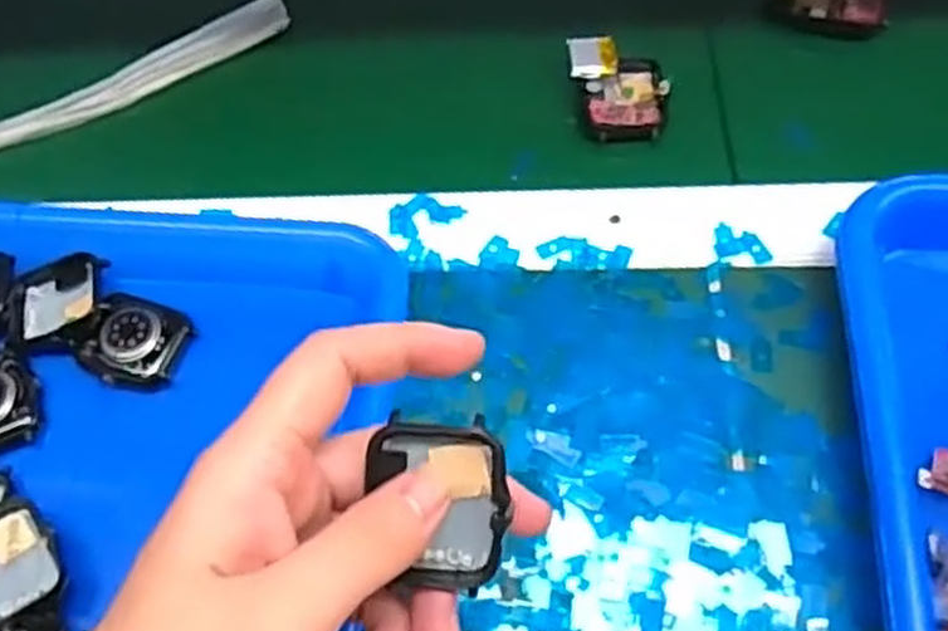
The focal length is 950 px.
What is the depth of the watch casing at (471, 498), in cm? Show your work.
Edges: (437, 424), (437, 590)
Actual size: about 4.6 cm
Apparent size = 590 - 424 = 166 px
Distance = focal length * actual size / apparent size = 950 * 4.6 / 166 = 26.3 cm
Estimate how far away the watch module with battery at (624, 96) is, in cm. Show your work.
Edges: (609, 36), (609, 142)
Actual size: about 4.8 cm
Apparent size = 142 - 36 = 106 px
Distance = focal length * actual size / apparent size = 950 * 4.8 / 106 = 43.0 cm
